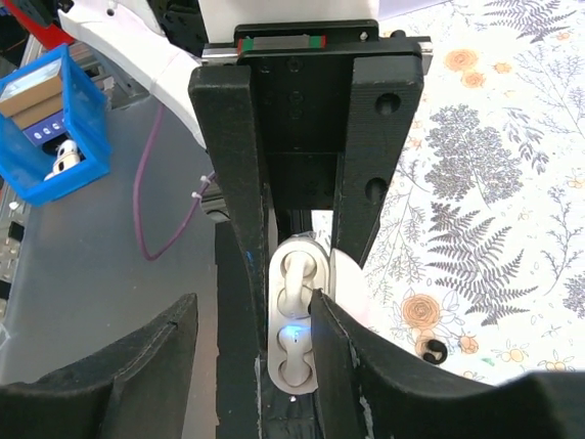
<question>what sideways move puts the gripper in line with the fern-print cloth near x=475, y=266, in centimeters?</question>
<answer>Right 24 cm</answer>
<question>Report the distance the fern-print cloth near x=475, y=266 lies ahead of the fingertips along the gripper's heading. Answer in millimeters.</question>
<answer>193 mm</answer>
